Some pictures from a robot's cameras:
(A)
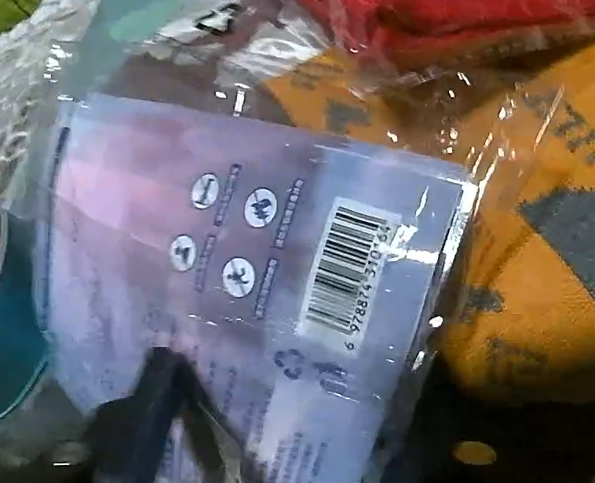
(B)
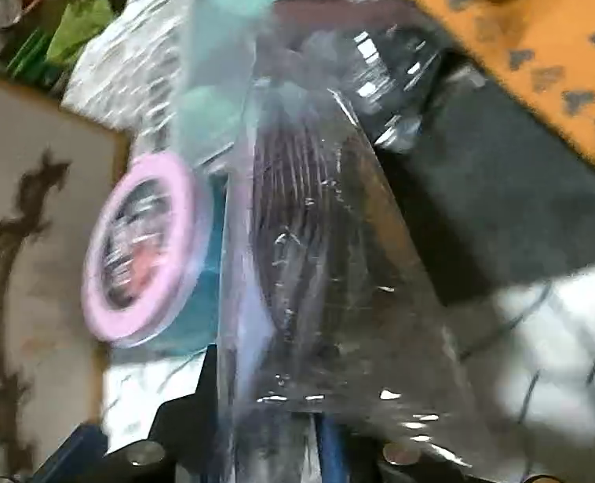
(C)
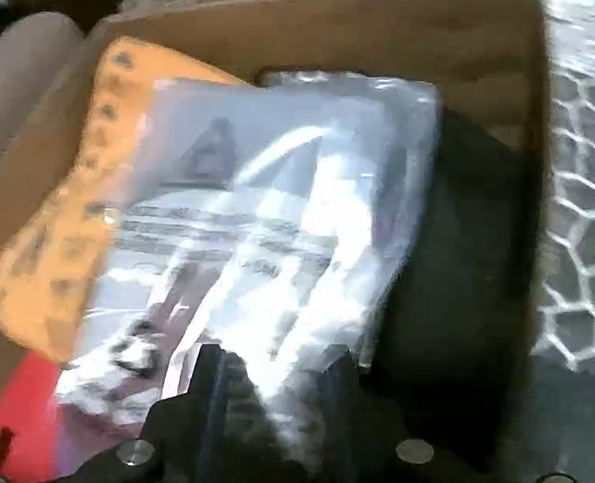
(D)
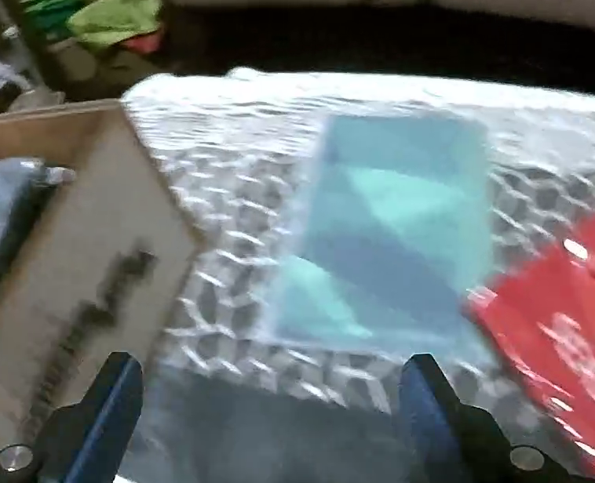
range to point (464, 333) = 311 millimetres.
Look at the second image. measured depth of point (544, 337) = 149 millimetres.
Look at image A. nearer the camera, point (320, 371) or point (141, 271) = Point (320, 371).
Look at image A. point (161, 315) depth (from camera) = 120 millimetres.
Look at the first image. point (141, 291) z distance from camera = 124 millimetres.
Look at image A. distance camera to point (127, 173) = 129 millimetres.
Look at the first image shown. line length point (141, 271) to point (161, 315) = 13 millimetres.
